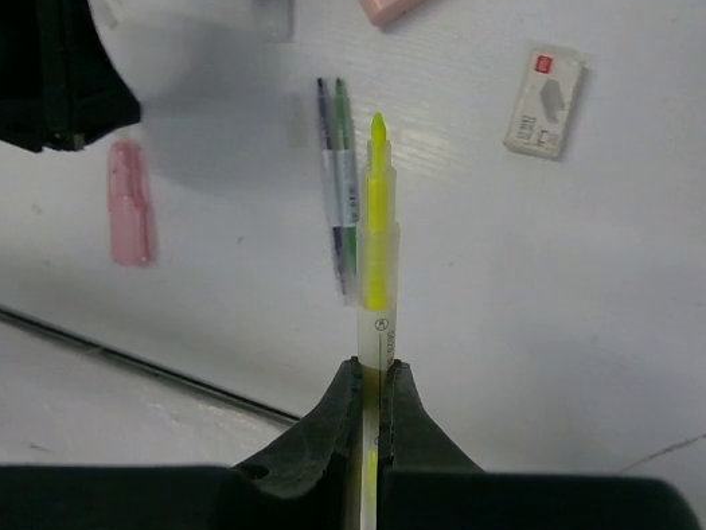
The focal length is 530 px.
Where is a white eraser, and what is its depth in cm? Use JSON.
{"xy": [545, 101], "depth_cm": 29.7}
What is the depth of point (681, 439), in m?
0.332
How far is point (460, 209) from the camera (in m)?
0.331
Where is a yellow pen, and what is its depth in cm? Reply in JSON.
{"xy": [377, 244], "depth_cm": 12.3}
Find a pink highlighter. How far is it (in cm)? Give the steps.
Pixel: (127, 221)
Edge pixels: (127, 138), (134, 265)
Size in the image = sqrt((134 - 127)**2 + (265 - 138)**2) = 127 px
Physical size ~ 8.7 cm
Depth = focal length * physical size / size in the image = 530 * 8.7 / 127 = 36.3 cm
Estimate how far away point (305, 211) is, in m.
0.351
